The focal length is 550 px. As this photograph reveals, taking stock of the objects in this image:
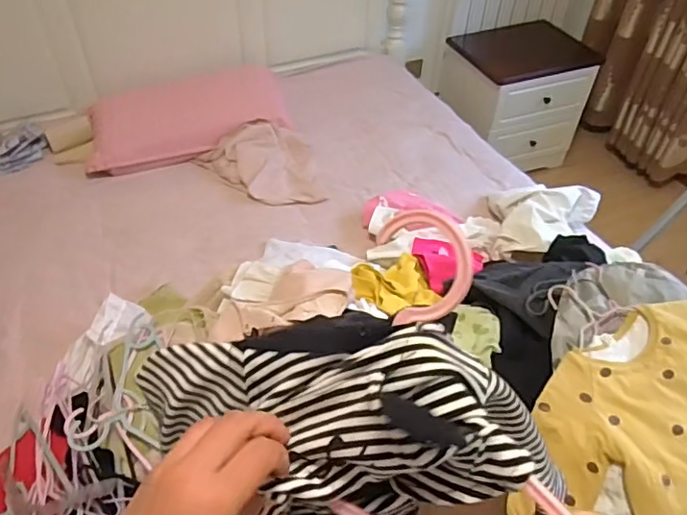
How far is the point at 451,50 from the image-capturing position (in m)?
2.35

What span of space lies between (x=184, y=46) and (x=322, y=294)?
1298 millimetres

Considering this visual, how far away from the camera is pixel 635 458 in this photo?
811 millimetres

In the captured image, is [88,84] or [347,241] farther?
[88,84]

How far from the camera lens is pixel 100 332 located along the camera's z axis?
1.15 m

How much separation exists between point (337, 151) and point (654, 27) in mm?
1371

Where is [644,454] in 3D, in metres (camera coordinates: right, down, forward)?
(0.423, 0.279, 0.823)

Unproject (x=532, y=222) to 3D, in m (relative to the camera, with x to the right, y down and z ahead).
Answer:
(0.443, -0.083, 1.348)

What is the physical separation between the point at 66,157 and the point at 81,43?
383 mm

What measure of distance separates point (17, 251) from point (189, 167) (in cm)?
53.9

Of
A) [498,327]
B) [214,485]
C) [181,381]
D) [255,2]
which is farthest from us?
[255,2]

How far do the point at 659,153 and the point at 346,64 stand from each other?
129.0cm

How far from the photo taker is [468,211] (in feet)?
5.33

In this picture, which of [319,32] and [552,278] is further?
[319,32]

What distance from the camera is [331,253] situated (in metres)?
1.39

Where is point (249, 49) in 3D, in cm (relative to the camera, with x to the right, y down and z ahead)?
(-34.3, -75.4, 197.6)

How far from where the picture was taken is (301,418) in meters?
0.37

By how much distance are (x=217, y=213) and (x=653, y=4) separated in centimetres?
182.8

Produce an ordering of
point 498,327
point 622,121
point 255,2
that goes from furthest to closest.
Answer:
point 622,121 → point 255,2 → point 498,327

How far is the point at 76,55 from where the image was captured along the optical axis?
1728 millimetres

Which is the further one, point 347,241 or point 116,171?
point 116,171

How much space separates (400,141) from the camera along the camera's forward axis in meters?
1.77

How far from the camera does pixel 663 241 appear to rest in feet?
6.88
